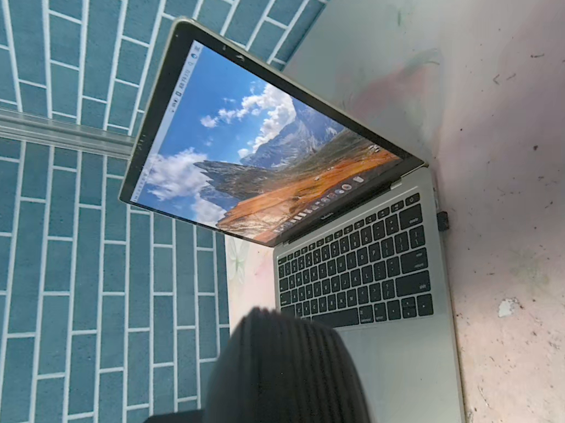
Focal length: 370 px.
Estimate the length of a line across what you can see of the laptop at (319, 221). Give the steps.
Real size ~ 28.8 cm
Opposite edges: (156, 79), (455, 340)
Size in the image = sqrt((455 - 156)**2 + (340 - 79)**2) = 397 px
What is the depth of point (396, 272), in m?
0.35
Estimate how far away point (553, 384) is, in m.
0.24
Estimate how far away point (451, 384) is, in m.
0.29
